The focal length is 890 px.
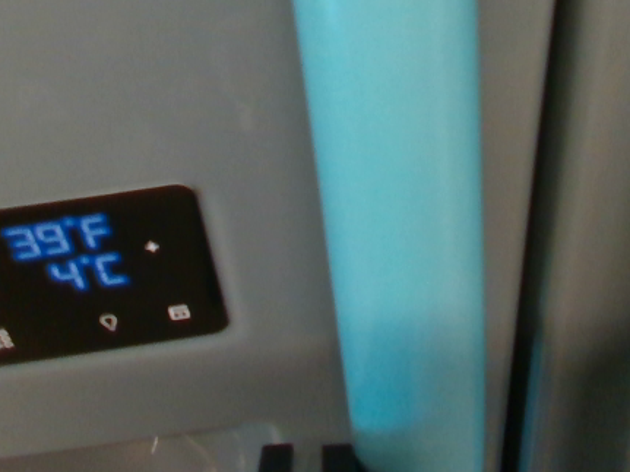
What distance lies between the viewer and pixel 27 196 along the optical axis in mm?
147

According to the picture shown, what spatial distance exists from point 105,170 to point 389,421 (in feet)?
0.20

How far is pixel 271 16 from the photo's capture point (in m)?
0.13

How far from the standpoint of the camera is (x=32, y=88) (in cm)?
13.6

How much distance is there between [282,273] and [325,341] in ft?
0.06

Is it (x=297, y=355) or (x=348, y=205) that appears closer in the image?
(x=348, y=205)

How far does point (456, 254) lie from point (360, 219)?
1.4cm

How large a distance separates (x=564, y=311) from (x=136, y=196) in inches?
2.90

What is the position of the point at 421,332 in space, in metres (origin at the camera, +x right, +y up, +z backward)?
(0.015, -0.014, -0.128)

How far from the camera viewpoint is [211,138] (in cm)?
14.1

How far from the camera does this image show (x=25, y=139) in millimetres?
141

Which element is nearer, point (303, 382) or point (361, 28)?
point (361, 28)

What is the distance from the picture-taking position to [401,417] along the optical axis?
0.455 ft

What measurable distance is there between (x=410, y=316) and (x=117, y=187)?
0.176 ft

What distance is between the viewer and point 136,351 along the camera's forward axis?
0.556ft

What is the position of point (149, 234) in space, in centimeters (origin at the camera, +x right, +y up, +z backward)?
(-2.8, 0.0, -15.2)

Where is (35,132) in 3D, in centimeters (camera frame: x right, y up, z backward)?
(-4.4, 1.6, -14.0)

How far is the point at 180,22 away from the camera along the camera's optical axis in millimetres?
129

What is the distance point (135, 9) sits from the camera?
0.13m

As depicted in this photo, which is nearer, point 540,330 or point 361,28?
point 361,28

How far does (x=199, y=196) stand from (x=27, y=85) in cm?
3.2
